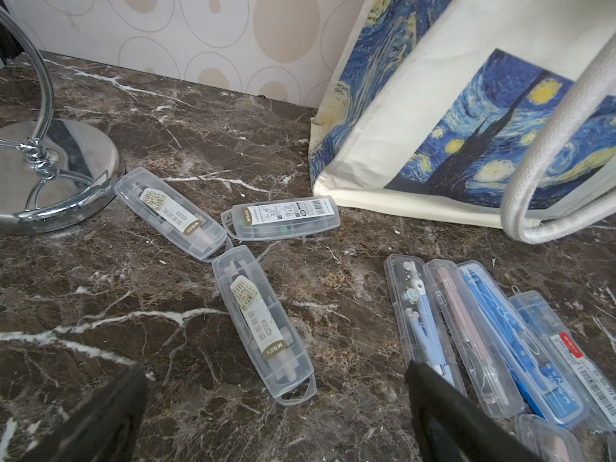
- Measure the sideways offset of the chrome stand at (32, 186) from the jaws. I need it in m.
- Estimate: 0.238 metres left.
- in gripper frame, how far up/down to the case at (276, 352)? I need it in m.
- Go 0.094 metres down.
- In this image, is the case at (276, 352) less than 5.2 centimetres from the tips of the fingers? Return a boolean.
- False
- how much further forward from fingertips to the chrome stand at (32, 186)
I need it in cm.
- That'd be 18.3 centimetres.
